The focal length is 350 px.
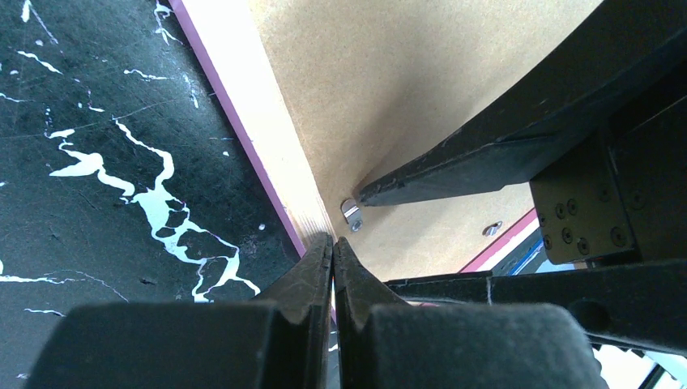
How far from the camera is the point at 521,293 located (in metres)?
0.10

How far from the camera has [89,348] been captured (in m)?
0.03

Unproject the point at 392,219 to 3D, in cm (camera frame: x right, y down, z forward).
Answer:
(2.9, 1.1, 18.6)

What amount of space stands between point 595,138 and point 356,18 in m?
0.09

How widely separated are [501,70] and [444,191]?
8.0 centimetres

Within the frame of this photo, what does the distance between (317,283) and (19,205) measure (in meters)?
0.09

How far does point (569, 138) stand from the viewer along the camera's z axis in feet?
0.37

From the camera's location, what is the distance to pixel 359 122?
0.14 meters

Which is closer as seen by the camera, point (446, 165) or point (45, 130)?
point (45, 130)

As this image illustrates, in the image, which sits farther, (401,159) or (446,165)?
(401,159)

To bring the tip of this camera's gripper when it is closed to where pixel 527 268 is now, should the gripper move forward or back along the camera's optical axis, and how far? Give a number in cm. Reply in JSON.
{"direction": "forward", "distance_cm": 22.8}

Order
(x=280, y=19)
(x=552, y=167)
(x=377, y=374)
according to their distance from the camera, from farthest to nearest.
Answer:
(x=552, y=167) > (x=280, y=19) > (x=377, y=374)

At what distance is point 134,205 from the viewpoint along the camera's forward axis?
0.12 metres

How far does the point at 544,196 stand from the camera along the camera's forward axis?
0.474ft

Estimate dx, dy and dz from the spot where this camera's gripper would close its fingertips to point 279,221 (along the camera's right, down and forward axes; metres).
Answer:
(-0.024, -0.007, 0.009)

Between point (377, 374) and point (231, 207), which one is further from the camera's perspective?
point (231, 207)

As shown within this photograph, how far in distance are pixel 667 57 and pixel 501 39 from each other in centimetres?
10.0

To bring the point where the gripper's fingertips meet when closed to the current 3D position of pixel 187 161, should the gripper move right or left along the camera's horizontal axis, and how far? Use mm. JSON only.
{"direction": "left", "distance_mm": 50}

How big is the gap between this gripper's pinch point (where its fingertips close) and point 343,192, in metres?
0.02

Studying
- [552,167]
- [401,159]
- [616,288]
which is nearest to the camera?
[616,288]

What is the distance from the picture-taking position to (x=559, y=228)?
13.7cm

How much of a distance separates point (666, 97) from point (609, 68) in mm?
21

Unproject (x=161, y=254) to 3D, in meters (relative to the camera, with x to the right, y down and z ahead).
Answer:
(-0.067, 0.022, 0.133)

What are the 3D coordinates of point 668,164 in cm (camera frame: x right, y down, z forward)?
(8.6, -0.9, 9.0)

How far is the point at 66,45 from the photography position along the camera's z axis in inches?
3.56

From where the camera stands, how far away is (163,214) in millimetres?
126

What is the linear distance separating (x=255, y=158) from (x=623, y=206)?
0.384 feet
